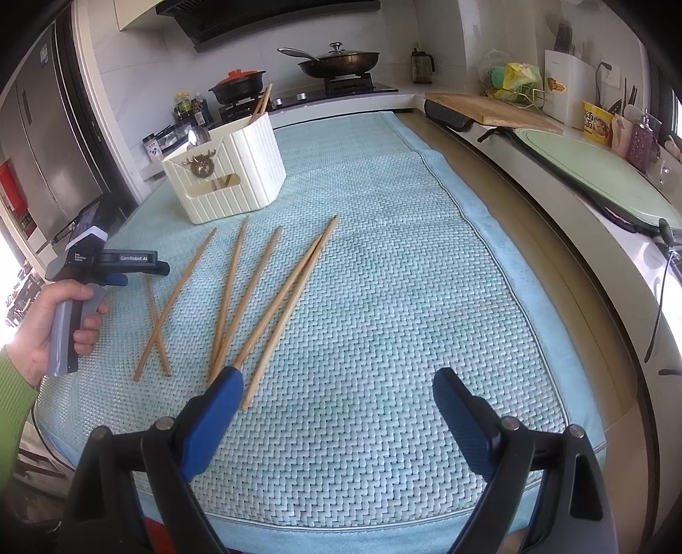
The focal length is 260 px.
Input: which is deeper the spot at pixel <527, 379> or the spot at pixel <304, 101>
Output: the spot at pixel <304, 101>
Input: If you measured straight from the spot at pixel <304, 101> to the spot at pixel <431, 131> with a ruler, what would you get? No need to be exact.
Output: 48 centimetres
Input: Of the spot at pixel <514, 268> and the spot at pixel <144, 427>, which sits deeper in the scene?
Output: the spot at pixel <514, 268>
Input: How much distance separates the camera from the spot at pixel <554, 279>? No need to be exact.
Output: 20 centimetres
